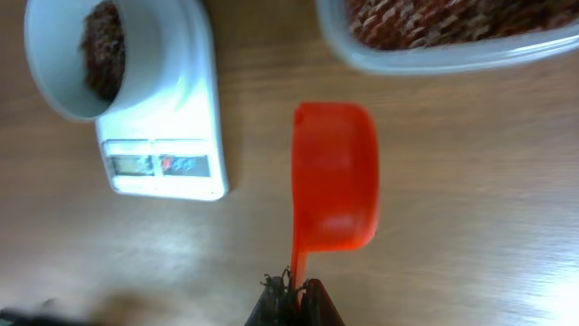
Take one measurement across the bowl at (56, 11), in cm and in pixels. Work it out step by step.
Real size ≈ 12.3 cm
Edges: (27, 58), (164, 58)
Apparent size = 164 - 27 = 137 px
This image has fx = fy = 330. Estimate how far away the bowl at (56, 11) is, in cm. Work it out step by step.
Depth = focal length * real size / apparent size = 330 * 12.3 / 137 = 29.6 cm
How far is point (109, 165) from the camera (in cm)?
37.5
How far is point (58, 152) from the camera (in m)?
0.43
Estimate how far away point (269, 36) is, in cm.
29.0
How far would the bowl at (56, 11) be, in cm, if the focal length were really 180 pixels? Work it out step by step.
Depth = focal length * real size / apparent size = 180 * 12.3 / 137 = 16.2 cm
